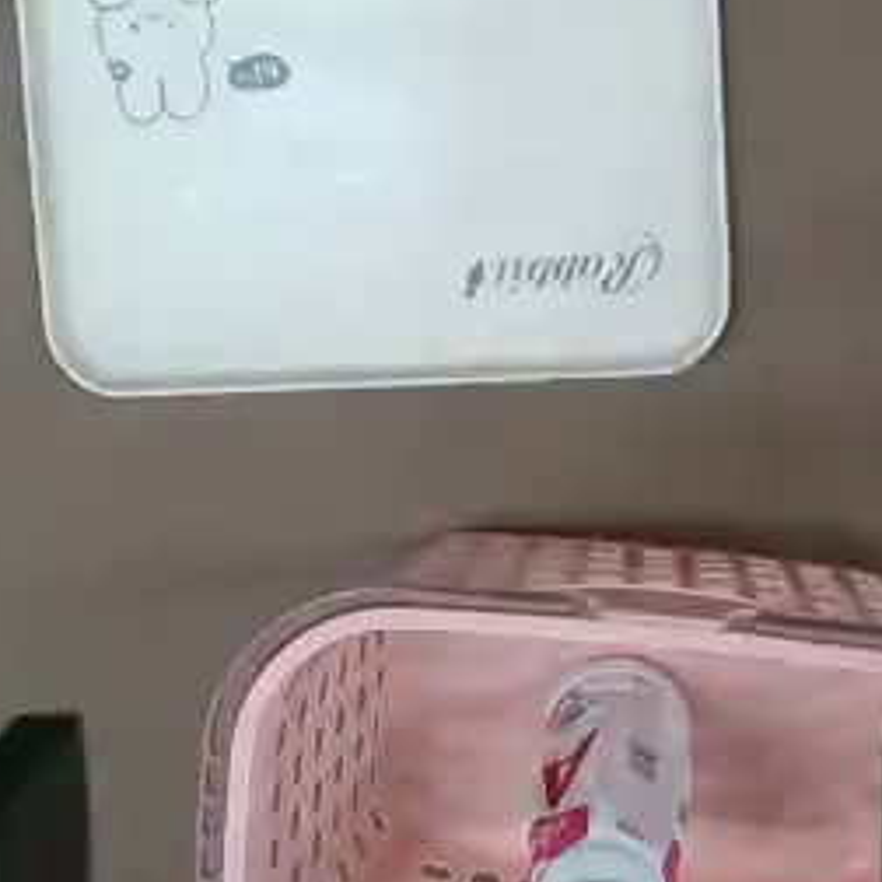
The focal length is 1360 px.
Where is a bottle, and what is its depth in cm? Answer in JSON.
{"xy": [617, 726], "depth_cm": 53.5}
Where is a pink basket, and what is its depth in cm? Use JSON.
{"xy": [369, 754], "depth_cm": 60.3}
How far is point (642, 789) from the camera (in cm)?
49.0
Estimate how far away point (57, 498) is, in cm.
63.3
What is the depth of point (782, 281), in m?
0.60
